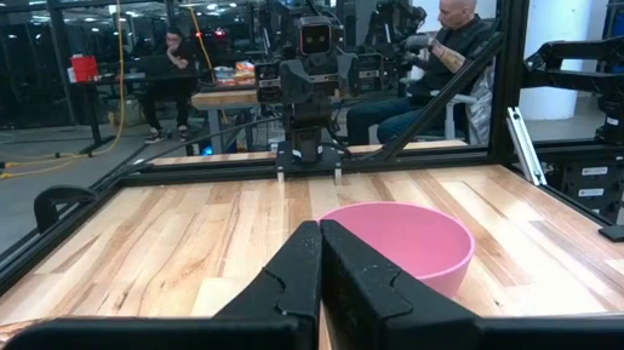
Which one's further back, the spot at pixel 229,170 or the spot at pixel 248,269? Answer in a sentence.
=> The spot at pixel 229,170 is further.
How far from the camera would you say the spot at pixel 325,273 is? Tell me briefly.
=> Close to 9 cm.
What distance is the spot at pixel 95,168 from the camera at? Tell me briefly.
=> Close to 370 cm.
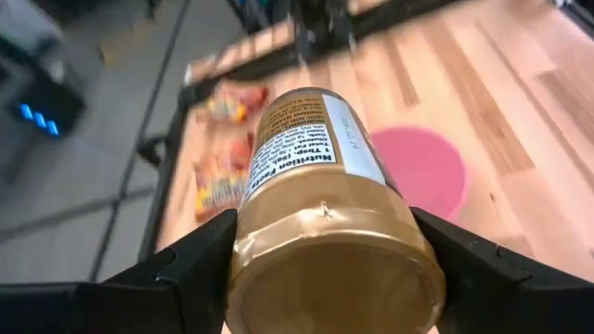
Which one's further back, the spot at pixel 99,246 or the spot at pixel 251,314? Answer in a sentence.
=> The spot at pixel 99,246 is further.
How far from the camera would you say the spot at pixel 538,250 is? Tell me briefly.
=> Close to 31 cm.
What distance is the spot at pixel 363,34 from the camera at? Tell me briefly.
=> Close to 61 cm.
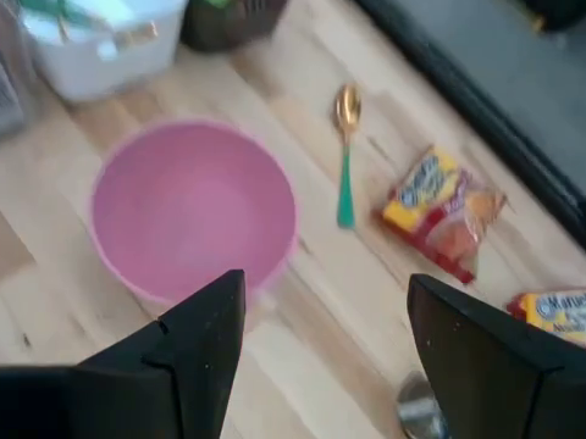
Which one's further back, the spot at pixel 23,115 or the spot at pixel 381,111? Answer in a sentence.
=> The spot at pixel 381,111 is further.
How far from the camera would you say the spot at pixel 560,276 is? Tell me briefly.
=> Close to 47 cm.
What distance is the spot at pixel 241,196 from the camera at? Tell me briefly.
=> Close to 35 cm.
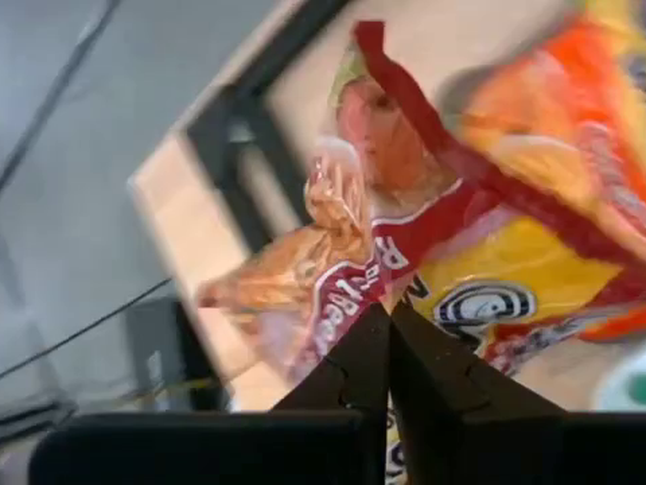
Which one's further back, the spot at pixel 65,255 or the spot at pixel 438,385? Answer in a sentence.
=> The spot at pixel 65,255 is further.
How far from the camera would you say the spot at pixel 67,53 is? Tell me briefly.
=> Close to 199 cm.
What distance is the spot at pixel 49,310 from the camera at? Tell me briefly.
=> Close to 222 cm.
